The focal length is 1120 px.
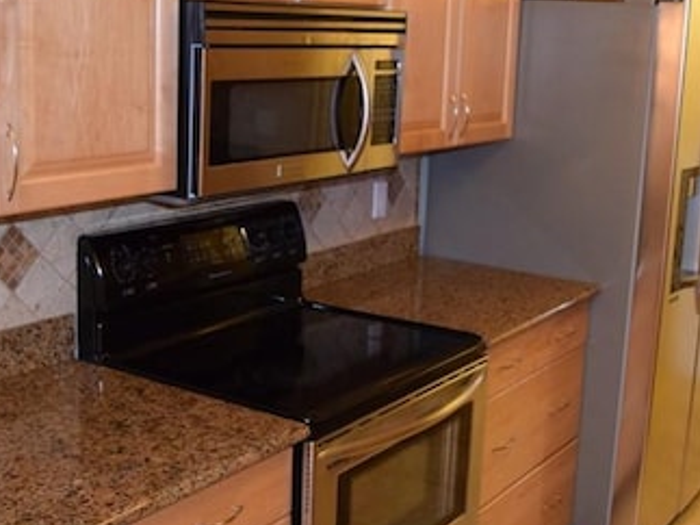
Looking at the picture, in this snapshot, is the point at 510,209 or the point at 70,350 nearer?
the point at 70,350

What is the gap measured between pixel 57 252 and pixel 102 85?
541 millimetres

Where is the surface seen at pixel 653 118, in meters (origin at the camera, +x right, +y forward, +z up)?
(0.88, 3.25, 0.42)

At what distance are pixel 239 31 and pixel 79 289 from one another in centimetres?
69

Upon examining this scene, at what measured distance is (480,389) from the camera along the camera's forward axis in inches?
110

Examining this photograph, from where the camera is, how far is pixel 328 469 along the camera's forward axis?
88.4 inches

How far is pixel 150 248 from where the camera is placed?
2587 millimetres

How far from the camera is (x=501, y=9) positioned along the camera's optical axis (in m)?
3.28

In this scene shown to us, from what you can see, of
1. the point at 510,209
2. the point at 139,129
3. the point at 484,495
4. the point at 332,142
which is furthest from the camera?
the point at 510,209

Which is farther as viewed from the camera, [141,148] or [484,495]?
[484,495]

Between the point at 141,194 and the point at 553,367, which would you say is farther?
the point at 553,367

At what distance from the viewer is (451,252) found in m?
3.73

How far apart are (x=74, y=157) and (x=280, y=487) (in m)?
0.74

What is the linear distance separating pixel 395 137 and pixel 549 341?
0.84 metres

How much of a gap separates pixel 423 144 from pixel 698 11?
92 centimetres

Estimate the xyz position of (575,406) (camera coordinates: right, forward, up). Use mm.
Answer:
(707, 3504, -452)

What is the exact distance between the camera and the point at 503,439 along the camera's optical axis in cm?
310

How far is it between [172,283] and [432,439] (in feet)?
2.34

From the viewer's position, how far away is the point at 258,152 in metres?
2.37

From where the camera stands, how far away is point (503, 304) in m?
3.16

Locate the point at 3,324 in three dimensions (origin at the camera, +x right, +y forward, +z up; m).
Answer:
(-0.73, 2.35, -0.13)

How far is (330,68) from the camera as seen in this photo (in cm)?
250

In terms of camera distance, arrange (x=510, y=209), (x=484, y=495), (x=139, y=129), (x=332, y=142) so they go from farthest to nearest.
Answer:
1. (x=510, y=209)
2. (x=484, y=495)
3. (x=332, y=142)
4. (x=139, y=129)
